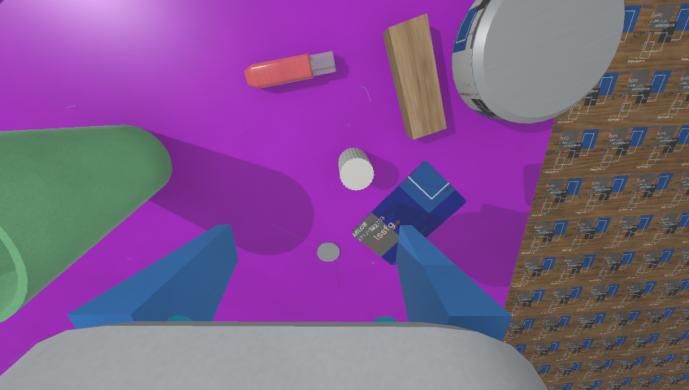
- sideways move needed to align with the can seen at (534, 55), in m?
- 0.116 meters right
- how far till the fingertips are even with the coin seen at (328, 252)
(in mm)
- 104 millimeters
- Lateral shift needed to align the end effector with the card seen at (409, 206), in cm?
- 6.5 centimeters right
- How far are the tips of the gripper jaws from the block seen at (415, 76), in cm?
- 12.4 centimeters
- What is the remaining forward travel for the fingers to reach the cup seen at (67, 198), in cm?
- 1.7 centimeters
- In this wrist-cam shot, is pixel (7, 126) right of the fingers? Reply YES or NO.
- NO
